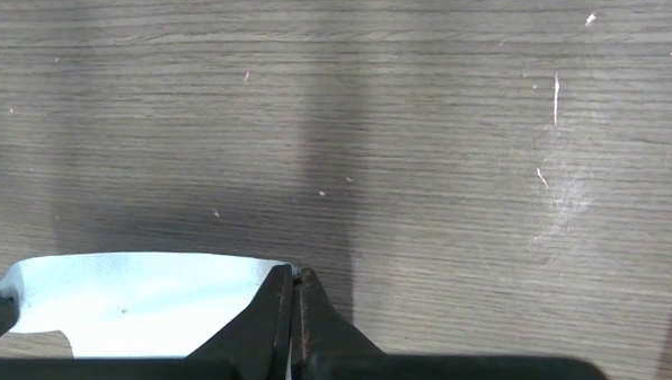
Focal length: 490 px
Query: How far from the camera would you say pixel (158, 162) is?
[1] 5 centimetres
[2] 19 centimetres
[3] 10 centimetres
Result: [2] 19 centimetres
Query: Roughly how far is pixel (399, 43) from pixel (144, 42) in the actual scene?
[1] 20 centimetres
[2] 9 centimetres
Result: [2] 9 centimetres
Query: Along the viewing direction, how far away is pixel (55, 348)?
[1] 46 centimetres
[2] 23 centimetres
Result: [2] 23 centimetres
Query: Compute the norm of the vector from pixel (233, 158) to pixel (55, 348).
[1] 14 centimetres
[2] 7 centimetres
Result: [1] 14 centimetres
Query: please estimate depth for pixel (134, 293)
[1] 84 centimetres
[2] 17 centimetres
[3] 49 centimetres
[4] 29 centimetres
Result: [2] 17 centimetres
